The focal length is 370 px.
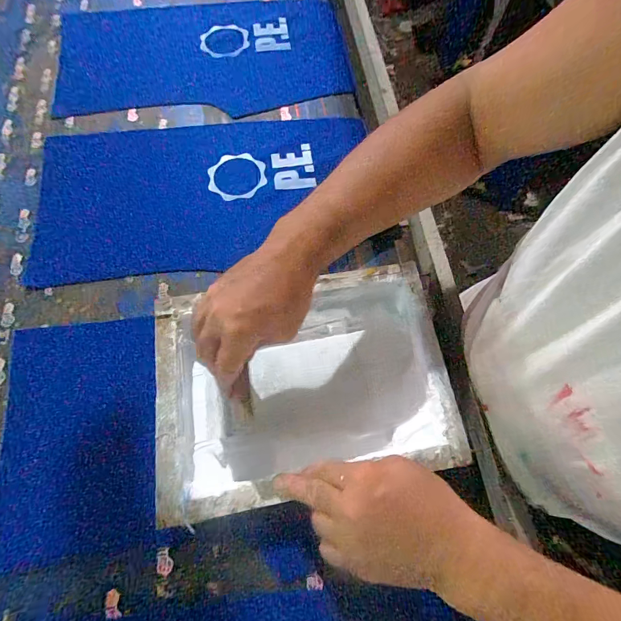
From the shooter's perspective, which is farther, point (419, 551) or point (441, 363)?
point (441, 363)

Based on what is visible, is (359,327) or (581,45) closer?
(581,45)

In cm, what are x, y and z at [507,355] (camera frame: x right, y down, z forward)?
(18.5, 4.3, 34.4)

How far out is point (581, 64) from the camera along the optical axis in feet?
0.906

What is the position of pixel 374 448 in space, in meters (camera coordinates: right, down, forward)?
(0.072, 0.156, 0.414)

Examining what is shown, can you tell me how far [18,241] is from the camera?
1.739ft

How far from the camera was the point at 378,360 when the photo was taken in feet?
1.488

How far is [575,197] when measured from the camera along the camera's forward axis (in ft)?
0.845

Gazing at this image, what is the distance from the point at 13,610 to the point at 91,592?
0.078 meters

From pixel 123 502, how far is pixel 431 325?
40.7cm

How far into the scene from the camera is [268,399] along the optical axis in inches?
17.29

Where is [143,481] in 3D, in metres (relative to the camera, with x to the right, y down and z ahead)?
(-0.191, 0.195, 0.418)

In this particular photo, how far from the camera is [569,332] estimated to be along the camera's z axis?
27.5cm

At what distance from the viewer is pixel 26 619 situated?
364 mm

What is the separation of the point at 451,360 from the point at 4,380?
56.1 cm

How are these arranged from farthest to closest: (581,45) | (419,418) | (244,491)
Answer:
(419,418) > (244,491) > (581,45)

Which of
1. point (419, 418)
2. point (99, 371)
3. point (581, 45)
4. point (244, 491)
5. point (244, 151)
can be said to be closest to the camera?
point (581, 45)

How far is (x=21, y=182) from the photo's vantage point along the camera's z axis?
570 mm

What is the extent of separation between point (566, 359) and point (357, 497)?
196mm

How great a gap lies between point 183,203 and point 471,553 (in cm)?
53.3

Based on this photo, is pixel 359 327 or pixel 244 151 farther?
pixel 244 151

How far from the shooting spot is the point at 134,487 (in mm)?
415

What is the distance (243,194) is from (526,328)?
42.3 cm
